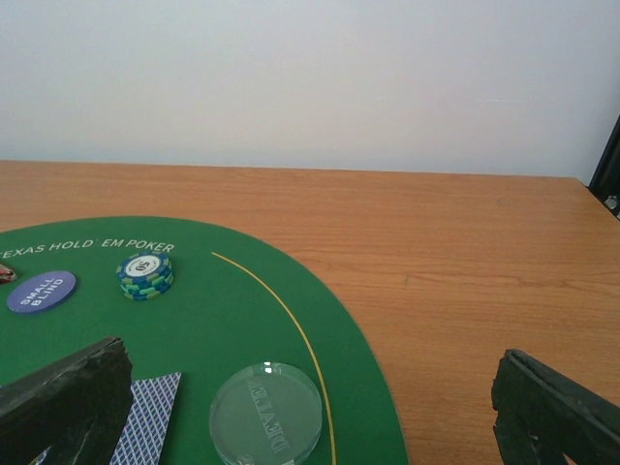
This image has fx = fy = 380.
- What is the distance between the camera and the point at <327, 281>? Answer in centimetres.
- 30.0 centimetres
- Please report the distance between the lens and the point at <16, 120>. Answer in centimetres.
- 51.9 centimetres
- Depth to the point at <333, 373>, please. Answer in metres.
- 0.228 metres
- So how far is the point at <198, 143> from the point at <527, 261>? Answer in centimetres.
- 40.4 centimetres
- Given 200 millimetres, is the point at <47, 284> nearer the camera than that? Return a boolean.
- false
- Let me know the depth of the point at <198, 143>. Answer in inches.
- 19.7 inches
